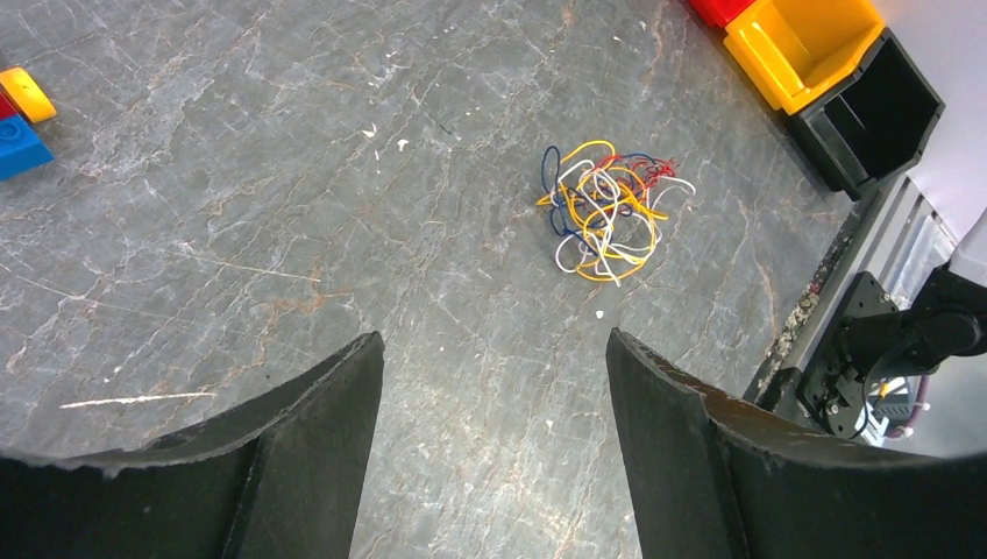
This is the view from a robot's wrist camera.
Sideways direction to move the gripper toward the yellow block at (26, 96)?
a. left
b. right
a. left

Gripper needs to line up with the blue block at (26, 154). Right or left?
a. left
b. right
a. left

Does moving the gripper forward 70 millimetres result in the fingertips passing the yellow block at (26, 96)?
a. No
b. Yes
a. No

